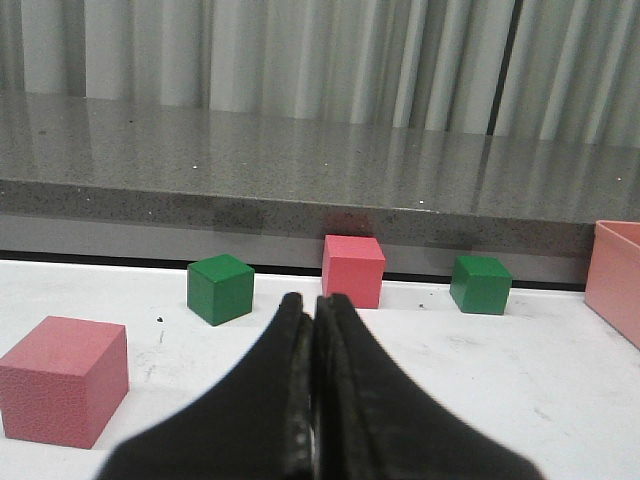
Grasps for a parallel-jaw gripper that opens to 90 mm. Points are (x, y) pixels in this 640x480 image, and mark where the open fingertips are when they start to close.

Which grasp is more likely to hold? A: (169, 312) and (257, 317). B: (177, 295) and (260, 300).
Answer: B

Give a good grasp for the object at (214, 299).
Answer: [[178, 294], [261, 294]]

